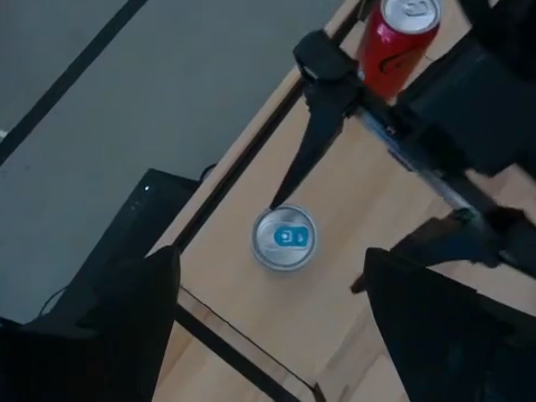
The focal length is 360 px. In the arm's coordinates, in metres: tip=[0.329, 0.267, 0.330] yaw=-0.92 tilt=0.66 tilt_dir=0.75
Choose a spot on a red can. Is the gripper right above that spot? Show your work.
Red can: pixel (404, 22)
Where the gripper would land: (281, 306)
Error right in the picture ~ 0.118 m
Error up in the picture ~ 0.242 m
Picture right, in the arm's axes = (cos(yaw), sin(yaw)) = (cos(-0.92), sin(-0.92)) = (0.606, -0.796)
Picture up, in the arm's axes = (-sin(yaw), cos(yaw)) = (0.796, 0.606)
Move = error right * picture right + error up * picture up = 0.118 * (0.606, -0.796) + 0.242 * (0.796, 0.606) = (0.264, 0.053) m
New position = tip + move = (0.329, 0.267) + (0.264, 0.053) = (0.593, 0.320) m
Distance to move = sqrt(0.264**2 + 0.053**2) = 0.269 m
Lined up (within 0.02 m)? 0.269 >= 0.02, so no
